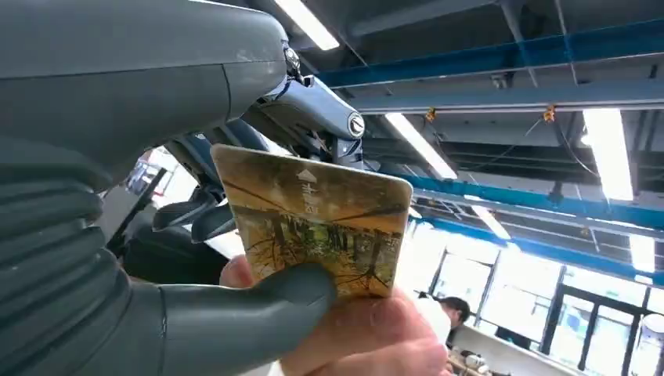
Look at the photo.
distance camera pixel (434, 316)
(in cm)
184.5
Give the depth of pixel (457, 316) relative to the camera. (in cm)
198.9
